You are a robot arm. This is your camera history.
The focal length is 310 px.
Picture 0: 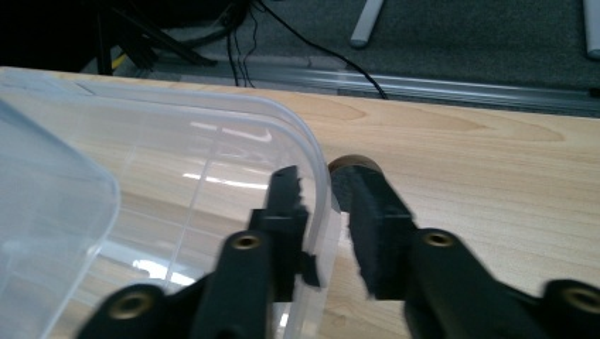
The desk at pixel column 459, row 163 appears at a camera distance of 229 mm.
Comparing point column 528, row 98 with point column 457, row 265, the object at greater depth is point column 528, row 98.
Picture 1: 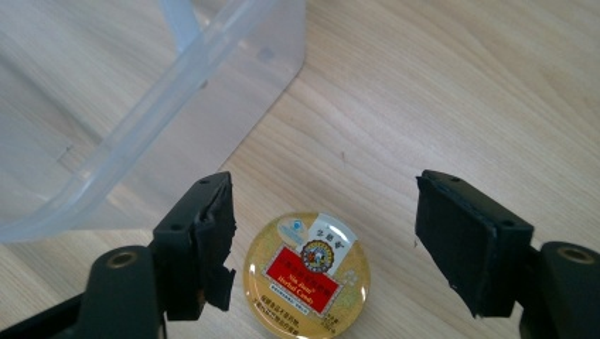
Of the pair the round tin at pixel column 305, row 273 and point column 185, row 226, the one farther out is the round tin at pixel column 305, row 273.
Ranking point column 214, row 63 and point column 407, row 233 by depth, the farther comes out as point column 407, row 233.
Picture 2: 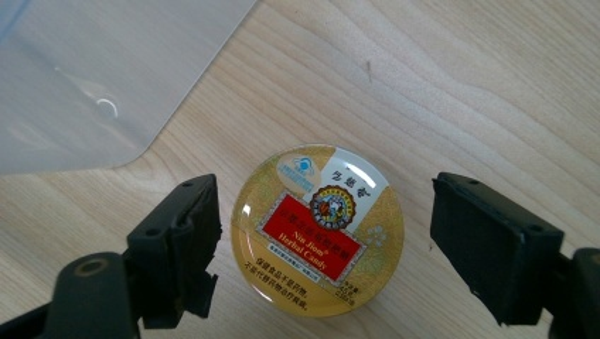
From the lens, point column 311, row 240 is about 123 mm away.
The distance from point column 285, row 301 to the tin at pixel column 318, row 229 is 32 mm.
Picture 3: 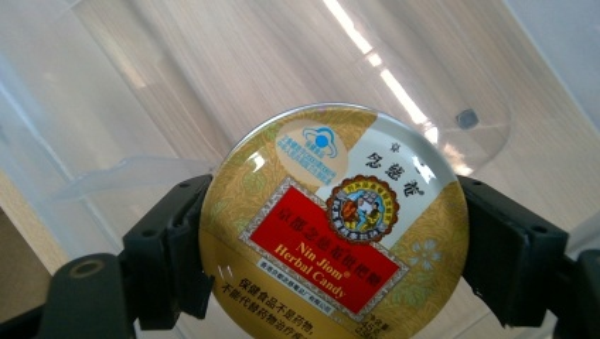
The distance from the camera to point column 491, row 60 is 179 mm.
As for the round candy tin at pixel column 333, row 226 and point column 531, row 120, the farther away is point column 531, row 120.
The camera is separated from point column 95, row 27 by 177 mm.
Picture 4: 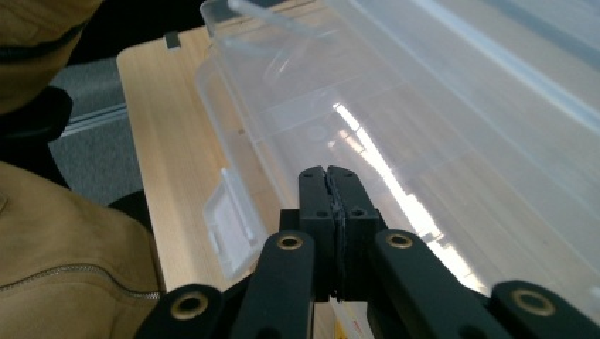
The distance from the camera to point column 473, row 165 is 254 mm.
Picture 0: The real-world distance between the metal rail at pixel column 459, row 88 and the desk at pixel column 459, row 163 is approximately 956 mm.
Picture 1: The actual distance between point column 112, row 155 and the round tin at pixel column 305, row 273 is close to 110 mm.
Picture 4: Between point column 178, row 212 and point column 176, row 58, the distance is 267 mm.
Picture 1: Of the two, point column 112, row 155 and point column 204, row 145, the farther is point column 204, row 145.
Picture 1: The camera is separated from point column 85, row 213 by 106 mm.
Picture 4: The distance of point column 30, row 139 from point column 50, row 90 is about 67 mm.
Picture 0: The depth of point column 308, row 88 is 1197 mm.
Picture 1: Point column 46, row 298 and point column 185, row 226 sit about 193 mm from each other.
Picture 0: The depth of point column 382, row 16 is 1288 mm.
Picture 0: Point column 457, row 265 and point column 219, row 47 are 1569 mm apart.
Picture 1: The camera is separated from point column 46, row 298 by 189 mm.
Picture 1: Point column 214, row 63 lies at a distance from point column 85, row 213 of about 72 mm.
